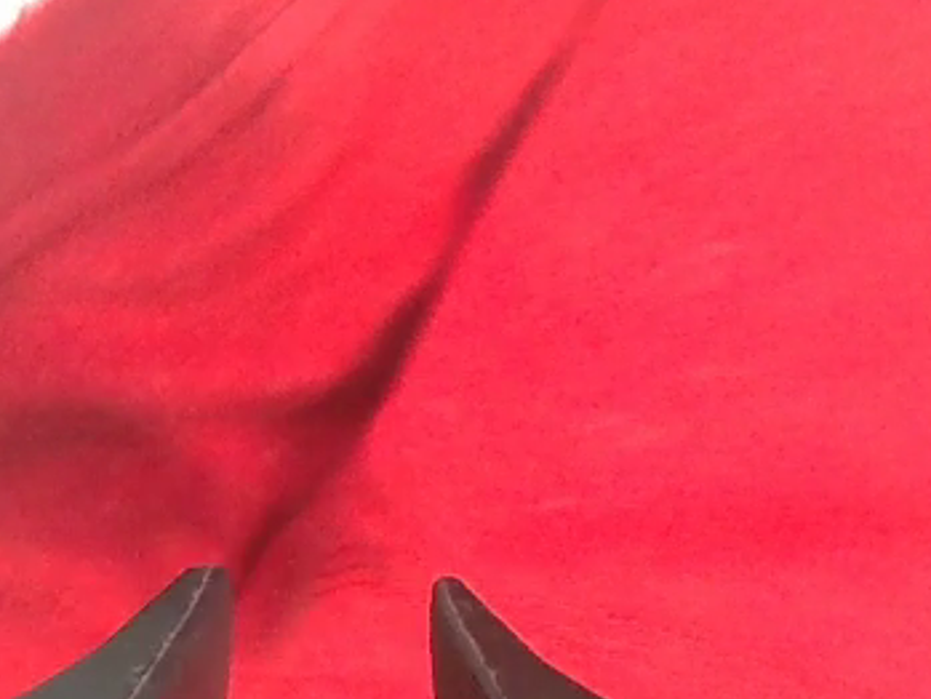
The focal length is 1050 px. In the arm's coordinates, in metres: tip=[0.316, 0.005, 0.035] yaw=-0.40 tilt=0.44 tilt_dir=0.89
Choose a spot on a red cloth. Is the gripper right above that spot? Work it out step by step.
Red cloth: pixel (652, 233)
Where the gripper would land: (309, 539)
Gap right in the image ≈ 0.049 m
Gap up in the image ≈ 0.047 m
Image right, in the arm's axes = (cos(yaw), sin(yaw)) = (cos(-0.40), sin(-0.40)) = (0.921, -0.389)
Image up, in the arm's axes = (-sin(yaw), cos(yaw)) = (0.389, 0.921)
Move = gap right * image right + gap up * image up = 0.049 * (0.921, -0.389) + 0.047 * (0.389, 0.921) = (0.063, 0.024) m
Goal = tip + move = (0.316, 0.005) + (0.063, 0.024) = (0.379, 0.029) m
Length of the move = sqrt(0.063^2 + 0.024^2) = 0.067 m
Lined up (within 0.02 m)? 0.067 >= 0.02, so no
